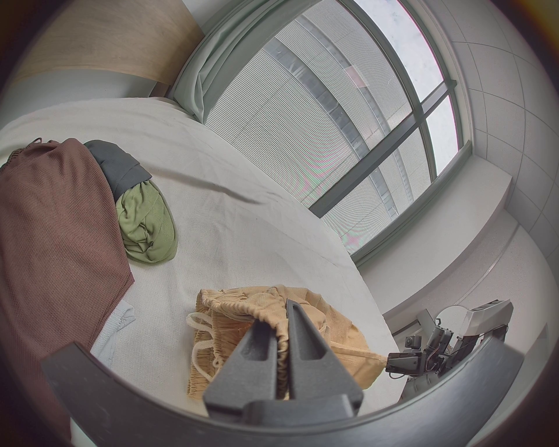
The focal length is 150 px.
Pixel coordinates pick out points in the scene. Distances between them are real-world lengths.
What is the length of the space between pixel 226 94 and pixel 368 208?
5.722 ft

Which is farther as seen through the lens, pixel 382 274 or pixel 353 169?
pixel 382 274

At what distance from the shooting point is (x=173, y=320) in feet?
0.502

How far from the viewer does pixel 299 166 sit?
1263mm

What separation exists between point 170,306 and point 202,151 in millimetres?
586

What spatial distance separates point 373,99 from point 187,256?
5.612 ft

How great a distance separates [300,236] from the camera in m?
0.705

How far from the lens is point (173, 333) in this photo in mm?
142

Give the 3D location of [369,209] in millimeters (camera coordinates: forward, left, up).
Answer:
(1596, -1048, 162)

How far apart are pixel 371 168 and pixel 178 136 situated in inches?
59.72

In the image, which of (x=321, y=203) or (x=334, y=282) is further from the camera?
(x=321, y=203)

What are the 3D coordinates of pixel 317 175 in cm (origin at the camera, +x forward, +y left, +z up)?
(135.3, -35.7, 45.7)

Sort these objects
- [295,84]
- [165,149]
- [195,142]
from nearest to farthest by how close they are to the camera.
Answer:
1. [165,149]
2. [195,142]
3. [295,84]

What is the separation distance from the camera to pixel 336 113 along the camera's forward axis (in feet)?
3.364

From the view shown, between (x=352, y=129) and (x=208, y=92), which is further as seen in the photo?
(x=352, y=129)

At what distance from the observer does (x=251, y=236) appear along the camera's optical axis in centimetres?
42.0

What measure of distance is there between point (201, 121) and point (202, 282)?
3.376 ft

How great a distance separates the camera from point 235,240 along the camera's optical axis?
358mm

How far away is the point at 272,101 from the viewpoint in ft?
2.945

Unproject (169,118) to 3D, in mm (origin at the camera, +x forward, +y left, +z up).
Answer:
(516, 509, 492)

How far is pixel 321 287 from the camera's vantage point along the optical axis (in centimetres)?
50.8

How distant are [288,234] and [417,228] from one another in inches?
79.85

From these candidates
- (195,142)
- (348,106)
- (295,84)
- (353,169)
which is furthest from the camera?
(353,169)
